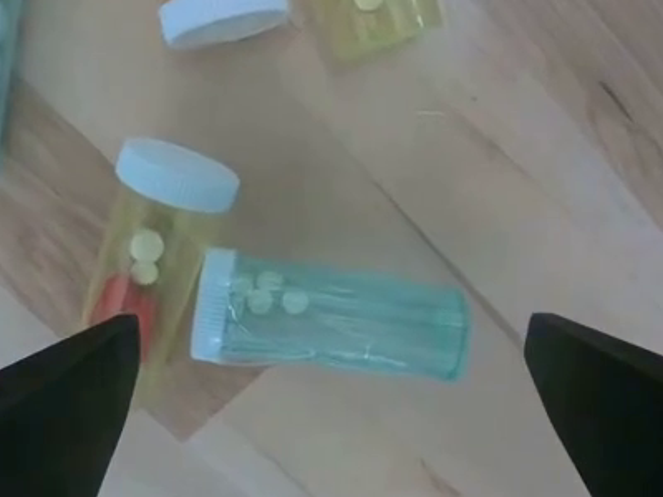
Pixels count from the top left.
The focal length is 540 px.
If some code reports x(the teal bottle at x=330, y=320) > x(the pale cap at x=178, y=176) for this photo, which way across the image, left or right, does its x-axis run?
Answer:
right
If you cut the photo vertically between the pale cap at x=178, y=176 and the teal bottle at x=330, y=320, would the teal bottle at x=330, y=320 be on the left-hand piece?
Answer:
no
